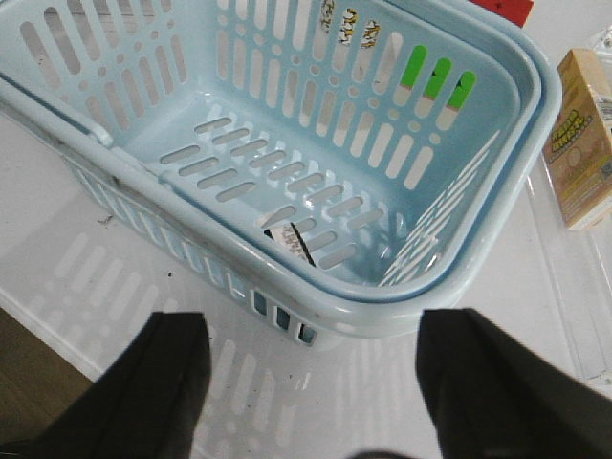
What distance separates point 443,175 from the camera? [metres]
0.373

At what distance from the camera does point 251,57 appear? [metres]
0.421

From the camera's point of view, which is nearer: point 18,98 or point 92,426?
point 92,426

